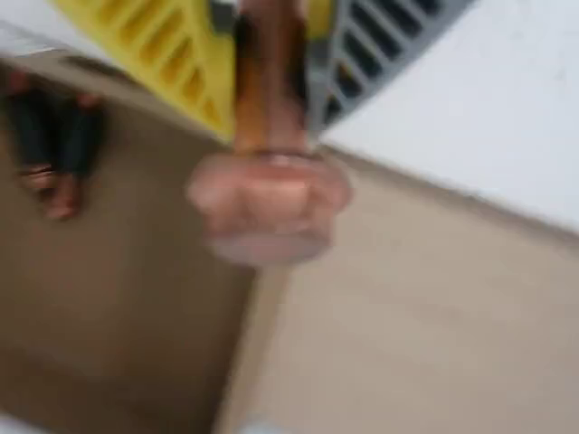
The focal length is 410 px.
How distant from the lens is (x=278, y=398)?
297mm

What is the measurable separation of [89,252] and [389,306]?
237 mm

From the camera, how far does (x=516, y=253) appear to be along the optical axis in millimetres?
324

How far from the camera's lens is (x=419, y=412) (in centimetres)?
30.3

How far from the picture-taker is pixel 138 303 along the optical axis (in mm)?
310

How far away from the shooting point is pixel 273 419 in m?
0.293

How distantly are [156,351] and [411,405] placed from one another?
0.191 m

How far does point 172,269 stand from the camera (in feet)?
1.041

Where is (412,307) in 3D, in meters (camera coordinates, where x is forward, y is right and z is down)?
(0.322, 0.104, 0.075)

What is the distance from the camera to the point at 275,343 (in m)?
0.310

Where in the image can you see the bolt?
[269, 203]

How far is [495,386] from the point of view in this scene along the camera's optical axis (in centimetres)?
31.0

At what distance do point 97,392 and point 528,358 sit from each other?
1.048 feet

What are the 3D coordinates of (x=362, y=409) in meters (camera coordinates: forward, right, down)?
(0.300, 0.060, 0.143)

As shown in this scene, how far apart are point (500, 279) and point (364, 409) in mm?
145
